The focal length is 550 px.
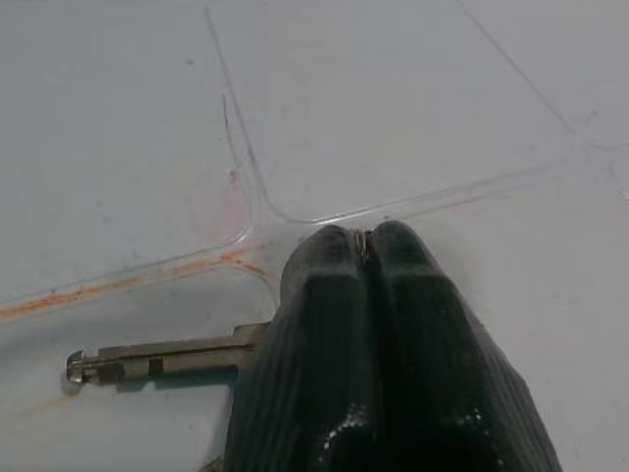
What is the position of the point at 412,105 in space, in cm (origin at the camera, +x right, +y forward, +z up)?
(2.9, 16.2, 3.8)

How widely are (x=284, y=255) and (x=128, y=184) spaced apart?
1.50 inches

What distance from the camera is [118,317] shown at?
102mm

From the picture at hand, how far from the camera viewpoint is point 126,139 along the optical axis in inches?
5.13

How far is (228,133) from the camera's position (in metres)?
0.138

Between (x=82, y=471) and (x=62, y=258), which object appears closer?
(x=82, y=471)

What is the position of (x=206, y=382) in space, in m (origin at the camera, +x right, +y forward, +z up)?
(-0.019, 0.098, -0.026)

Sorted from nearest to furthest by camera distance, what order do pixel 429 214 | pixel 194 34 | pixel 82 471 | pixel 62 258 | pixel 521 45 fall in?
1. pixel 82 471
2. pixel 62 258
3. pixel 429 214
4. pixel 194 34
5. pixel 521 45

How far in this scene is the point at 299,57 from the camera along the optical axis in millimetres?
167

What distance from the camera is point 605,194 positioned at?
15.0 cm

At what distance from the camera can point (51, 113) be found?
0.132 m

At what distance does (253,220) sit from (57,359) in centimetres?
4.7

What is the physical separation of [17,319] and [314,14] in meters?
0.138

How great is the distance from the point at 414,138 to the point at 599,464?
0.288ft

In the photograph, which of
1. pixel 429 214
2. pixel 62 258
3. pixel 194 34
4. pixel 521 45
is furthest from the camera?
pixel 521 45

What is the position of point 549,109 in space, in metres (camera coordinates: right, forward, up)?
(0.074, 0.175, 0.040)

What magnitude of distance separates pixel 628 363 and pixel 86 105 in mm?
136

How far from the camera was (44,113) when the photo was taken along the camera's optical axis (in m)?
0.131

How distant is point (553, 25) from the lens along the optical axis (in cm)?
22.0

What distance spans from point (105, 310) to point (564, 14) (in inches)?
8.63

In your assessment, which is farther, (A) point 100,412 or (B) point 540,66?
(B) point 540,66

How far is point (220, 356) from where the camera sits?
0.323 feet
